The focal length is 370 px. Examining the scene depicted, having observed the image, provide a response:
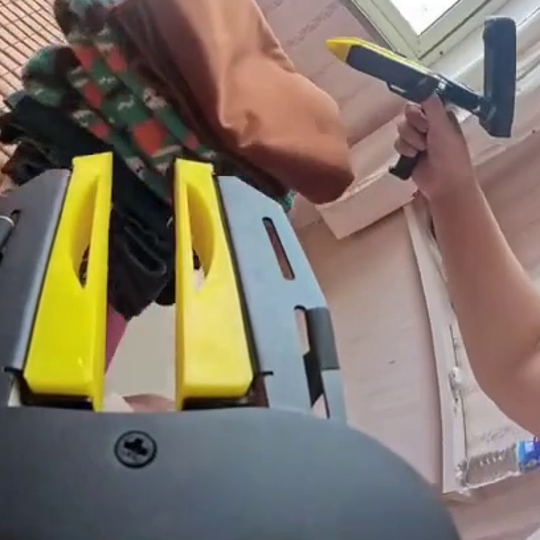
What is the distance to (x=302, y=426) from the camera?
63 millimetres

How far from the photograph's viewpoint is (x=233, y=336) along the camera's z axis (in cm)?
7.7

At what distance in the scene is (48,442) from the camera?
1.92 inches

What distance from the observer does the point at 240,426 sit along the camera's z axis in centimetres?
6.0

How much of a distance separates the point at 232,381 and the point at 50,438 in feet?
0.110

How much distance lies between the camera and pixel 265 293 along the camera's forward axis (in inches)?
3.39

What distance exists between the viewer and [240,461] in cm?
5.7

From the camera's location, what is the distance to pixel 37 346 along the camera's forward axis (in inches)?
2.47

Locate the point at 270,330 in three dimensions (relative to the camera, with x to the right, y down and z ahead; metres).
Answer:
(0.000, 0.013, 0.080)

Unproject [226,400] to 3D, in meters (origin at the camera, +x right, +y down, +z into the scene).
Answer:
(-0.007, 0.025, 0.072)

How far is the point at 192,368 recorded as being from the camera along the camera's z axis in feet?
0.232

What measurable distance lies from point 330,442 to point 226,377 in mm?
22

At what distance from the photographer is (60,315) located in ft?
0.222

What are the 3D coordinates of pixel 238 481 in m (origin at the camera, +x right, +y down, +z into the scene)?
(-0.003, 0.032, 0.055)

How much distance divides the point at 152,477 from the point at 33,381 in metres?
0.028
